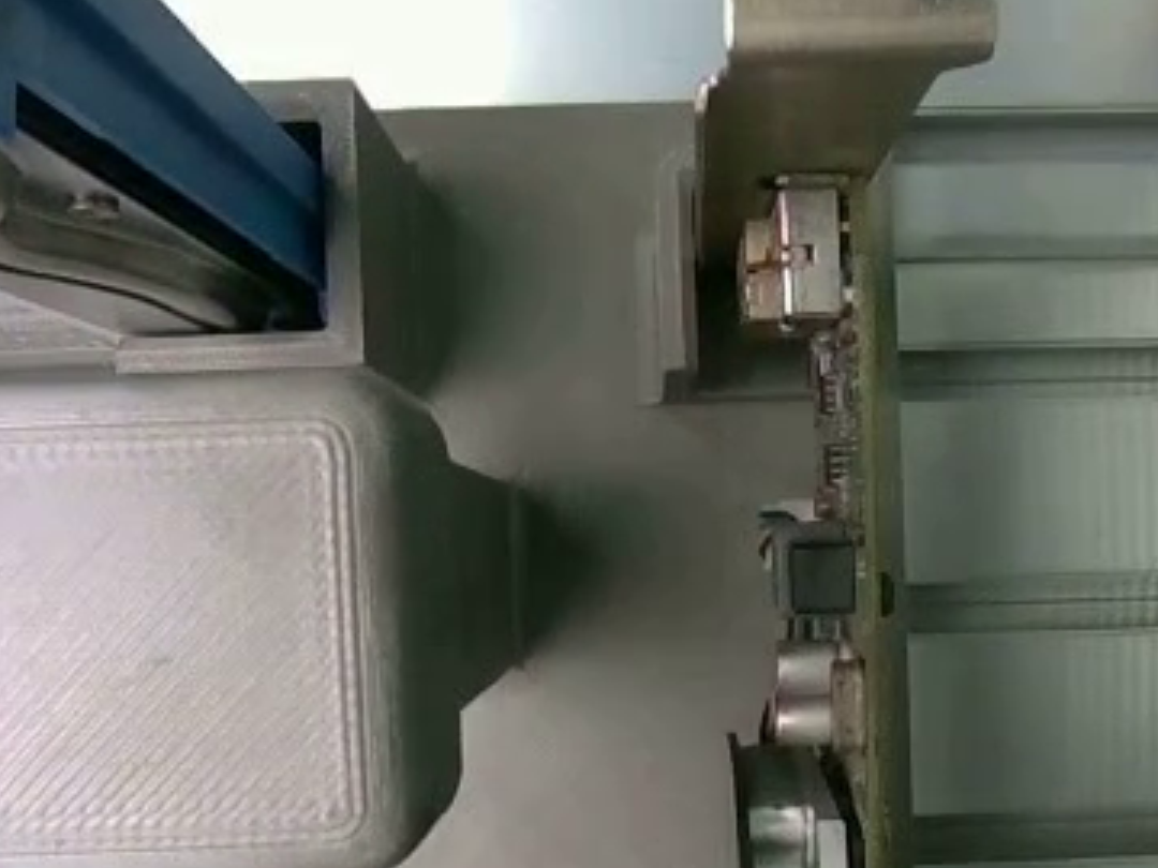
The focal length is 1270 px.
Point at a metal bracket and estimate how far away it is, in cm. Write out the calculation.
Pixel: (844, 40)
Opposite edges: (728, 62), (976, 62)
Span in the image = 976 - 728 = 248 px
Actual span ~ 1.9 cm
Distance = focal length * actual span / span in the image = 1270 * 1.9 / 248 = 9.7 cm
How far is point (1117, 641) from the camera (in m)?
0.218
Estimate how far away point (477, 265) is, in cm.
20.8
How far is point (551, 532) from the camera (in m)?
0.210
